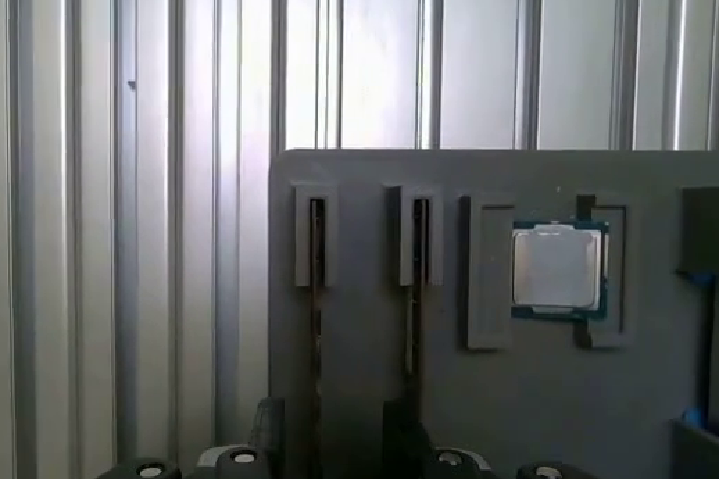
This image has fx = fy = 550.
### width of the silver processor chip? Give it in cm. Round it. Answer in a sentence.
The true width of the silver processor chip is 3 centimetres.

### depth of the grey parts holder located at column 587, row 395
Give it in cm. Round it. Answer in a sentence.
The distance from the camera to the grey parts holder located at column 587, row 395 comes out to 21 centimetres.

